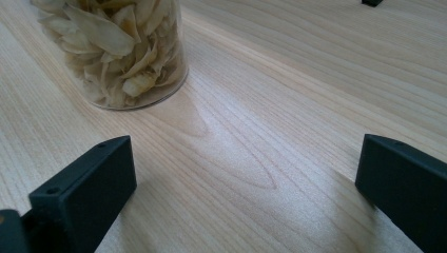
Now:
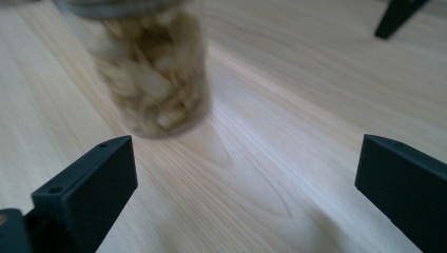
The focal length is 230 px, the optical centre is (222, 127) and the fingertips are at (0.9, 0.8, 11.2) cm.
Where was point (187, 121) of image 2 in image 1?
[158, 90]
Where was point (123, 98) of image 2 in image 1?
[81, 62]
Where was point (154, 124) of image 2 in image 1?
[120, 95]
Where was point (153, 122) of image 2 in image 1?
[119, 92]
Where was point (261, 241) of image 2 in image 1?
[243, 217]
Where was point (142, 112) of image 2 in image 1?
[105, 78]
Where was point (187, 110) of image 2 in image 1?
[156, 75]
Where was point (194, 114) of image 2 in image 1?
[166, 82]
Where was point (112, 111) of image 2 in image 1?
[71, 81]
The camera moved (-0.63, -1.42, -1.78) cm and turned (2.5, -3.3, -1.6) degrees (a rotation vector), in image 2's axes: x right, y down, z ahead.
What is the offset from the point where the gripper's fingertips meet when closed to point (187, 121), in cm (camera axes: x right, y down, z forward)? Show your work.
Same point in image 1: (158, 90)
Lens distortion: small
Corrected for the turn = (158, 90) rotated by (-2.5, 3.3, 1.6) degrees = (173, 99)
Shift in y = 99 - 121 = -22 px
Pixels from centre = 99 - 127 = -28 px
Depth = (focal length * move down - pixels from centre * move ahead) / shift = (230 * (-1.42) - (-28) * (-1.78)) / (-22) = (-326.6 - 49.84) / (-22) = -376.44 / (-22) = 17.1 cm
Right of the camera = (x - centre x) * depth / focal length = (187 - 222) * 17.1 / 230 = -2.6 cm
Down from the camera = (y - centre y) * depth / focal length = (121 - 127) * 17.1 / 230 = -0.4 cm
Offset = (right, down, depth) - fingertips = (-2.6, -0.4, 17.1) - (0.9, 0.8, 11.2) = (-3.5, -1.2, 5.9) cm
Between the fingers? no
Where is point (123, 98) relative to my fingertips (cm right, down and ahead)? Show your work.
Same point in image 1: (81, 62)
Lens distortion: small
Corrected for the turn = (81, 62) rotated by (-2.5, 3.3, 1.6) degrees = (102, 71)
Shift in y = 71 - 98 = -27 px
Pixels from centre = 71 - 127 = -56 px
Depth = (focal length * move down - pixels from centre * move ahead) / shift = (230 * (-1.42) - (-56) * (-1.78)) / (-27) = (-326.6 - 99.68) / (-27) = -426.28 / (-27) = 15.8 cm
Right of the camera = (x - centre x) * depth / focal length = (123 - 222) * 15.8 / 230 = -6.8 cm
Down from the camera = (y - centre y) * depth / focal length = (98 - 127) * 15.8 / 230 = -2.0 cm
Offset = (right, down, depth) - fingertips = (-6.8, -2.0, 15.8) - (0.9, 0.8, 11.2) = (-7.7, -2.8, 4.6) cm
Between the fingers? no
